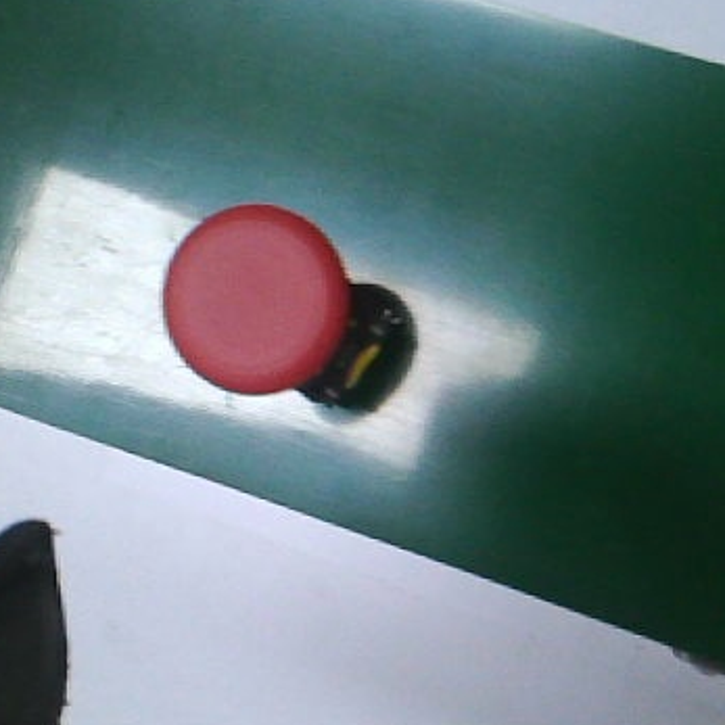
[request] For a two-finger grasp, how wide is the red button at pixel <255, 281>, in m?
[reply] 0.026
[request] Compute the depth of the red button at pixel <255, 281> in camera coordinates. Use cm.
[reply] 14.2
